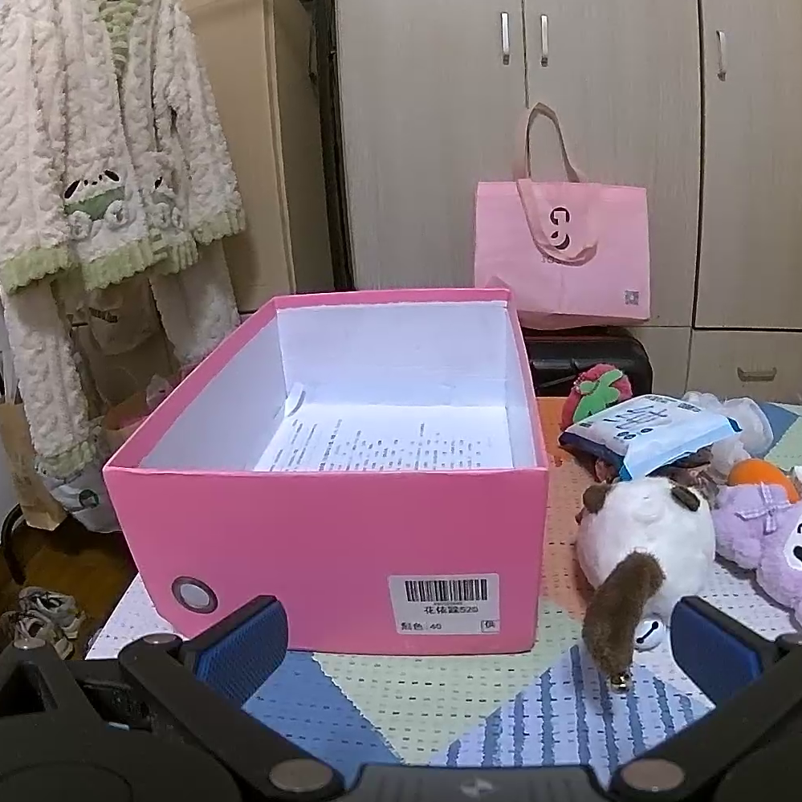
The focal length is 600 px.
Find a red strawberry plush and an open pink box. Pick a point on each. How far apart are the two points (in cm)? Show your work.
Red strawberry plush: at (595, 388), depth ~ 46.7 cm
Open pink box: at (338, 545), depth ~ 25.1 cm
Gap across the image ~ 18.1 cm
Depth gap = 46.7 - 25.1 = 21.6 cm
Total distance = sqrt(gap across the image**2 + depth gap**2) = sqrt(18.1**2 + 21.6**2) = 28.2 cm
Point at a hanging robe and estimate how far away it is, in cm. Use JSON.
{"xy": [105, 192], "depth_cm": 77.2}
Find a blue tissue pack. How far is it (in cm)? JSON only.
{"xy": [651, 433], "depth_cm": 36.2}
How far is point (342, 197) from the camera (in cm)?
108.2
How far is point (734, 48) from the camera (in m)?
0.890
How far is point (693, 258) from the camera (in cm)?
112.4
